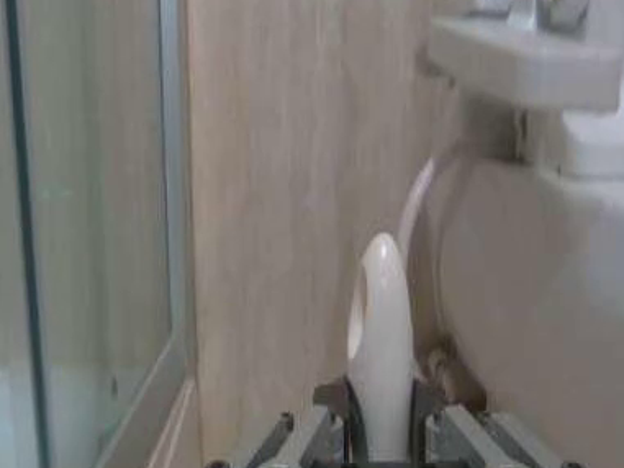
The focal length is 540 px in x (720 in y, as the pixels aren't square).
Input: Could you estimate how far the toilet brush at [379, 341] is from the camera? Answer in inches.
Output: 7.2 in
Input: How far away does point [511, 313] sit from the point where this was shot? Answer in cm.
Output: 43.4 cm
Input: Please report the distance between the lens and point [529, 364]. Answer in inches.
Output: 16.0 in
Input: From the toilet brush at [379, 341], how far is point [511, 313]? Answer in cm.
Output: 29.1 cm
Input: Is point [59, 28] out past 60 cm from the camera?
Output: No
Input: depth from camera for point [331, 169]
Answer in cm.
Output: 77.2 cm
